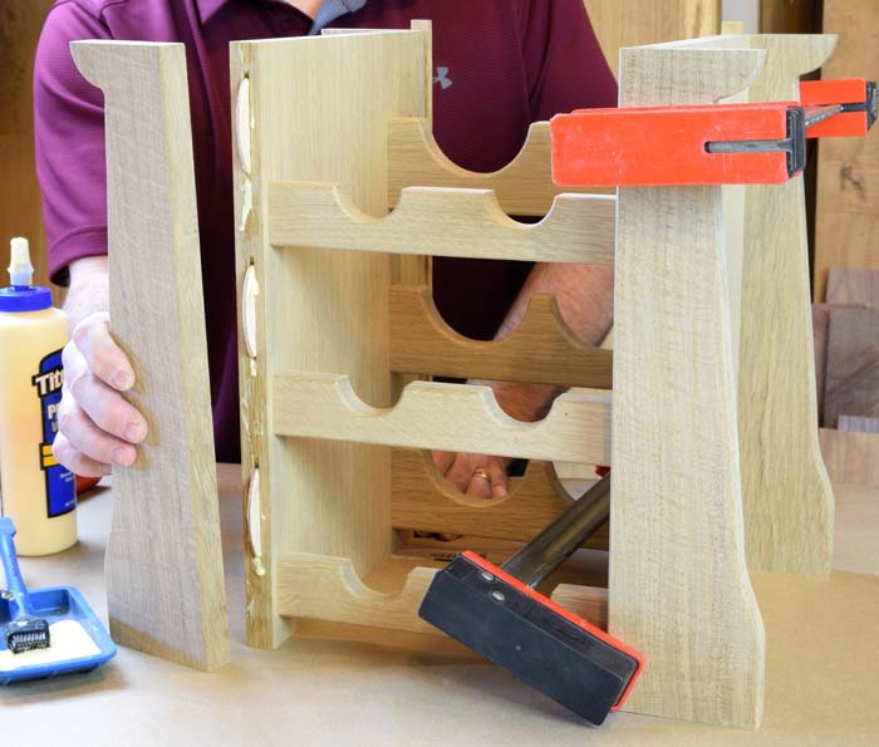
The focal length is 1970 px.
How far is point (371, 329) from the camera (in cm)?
139.4
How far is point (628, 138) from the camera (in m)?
1.078
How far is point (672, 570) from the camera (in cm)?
113.6
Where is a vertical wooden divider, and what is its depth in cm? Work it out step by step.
Location: (317, 291)
Opposite edges: (276, 643), (332, 35)
Size in the image = sqrt((332 - 276)^2 + (643 - 35)^2) = 611 px
True size ≈ 40.0 cm
Depth = focal length * true size / size in the image = 1970 * 40.0 / 611 = 129.0 cm
